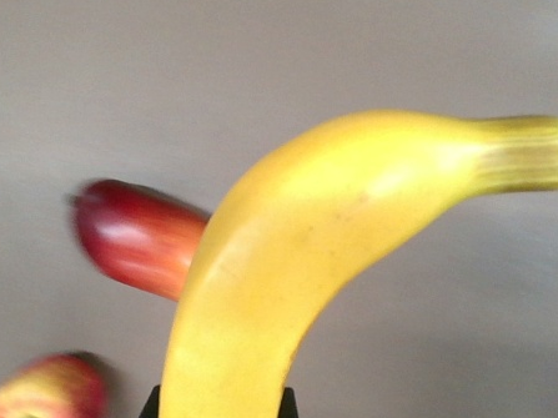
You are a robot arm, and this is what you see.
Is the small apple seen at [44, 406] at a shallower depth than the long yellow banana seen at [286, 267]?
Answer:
no
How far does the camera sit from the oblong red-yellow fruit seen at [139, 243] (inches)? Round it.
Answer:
12 inches
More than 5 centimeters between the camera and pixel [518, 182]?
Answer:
yes
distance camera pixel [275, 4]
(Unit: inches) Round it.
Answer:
14 inches
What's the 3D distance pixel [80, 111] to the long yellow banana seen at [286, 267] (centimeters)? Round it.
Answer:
30 centimeters
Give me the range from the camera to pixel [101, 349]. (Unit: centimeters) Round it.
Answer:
36 centimeters
